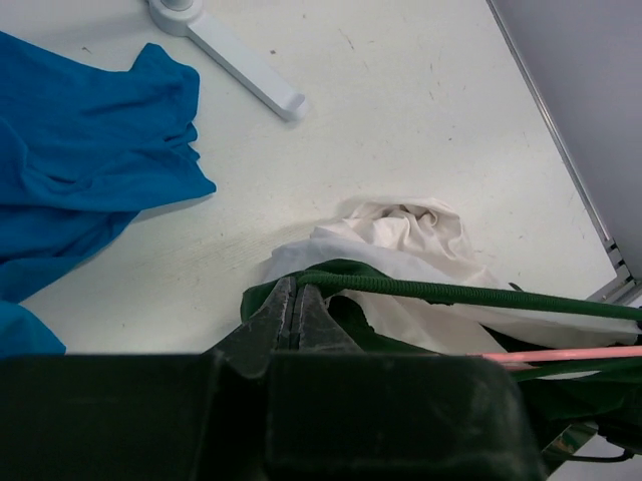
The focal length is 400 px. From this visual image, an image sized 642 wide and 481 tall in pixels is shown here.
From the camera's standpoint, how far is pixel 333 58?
20.23 inches

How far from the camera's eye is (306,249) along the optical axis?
394 mm

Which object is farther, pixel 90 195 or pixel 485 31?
pixel 485 31

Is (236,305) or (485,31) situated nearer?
(236,305)

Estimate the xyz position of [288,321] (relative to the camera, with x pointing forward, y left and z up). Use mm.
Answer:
(101, 6, -20)

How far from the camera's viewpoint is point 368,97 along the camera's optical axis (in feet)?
1.710

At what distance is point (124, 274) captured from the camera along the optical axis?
391 millimetres

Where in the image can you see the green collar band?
(422,292)

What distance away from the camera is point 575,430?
0.546 metres

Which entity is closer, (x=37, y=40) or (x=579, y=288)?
(x=37, y=40)

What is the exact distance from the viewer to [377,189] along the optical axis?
0.502 meters

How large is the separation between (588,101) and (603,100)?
0.83 inches

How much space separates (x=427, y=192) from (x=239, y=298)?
284 mm

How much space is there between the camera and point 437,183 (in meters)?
0.535

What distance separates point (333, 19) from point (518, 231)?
15.50 inches

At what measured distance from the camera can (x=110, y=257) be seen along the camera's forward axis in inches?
15.35

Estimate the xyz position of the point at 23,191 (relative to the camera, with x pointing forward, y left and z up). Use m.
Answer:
(0.328, 0.244, 0.044)

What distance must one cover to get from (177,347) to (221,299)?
0.064 m
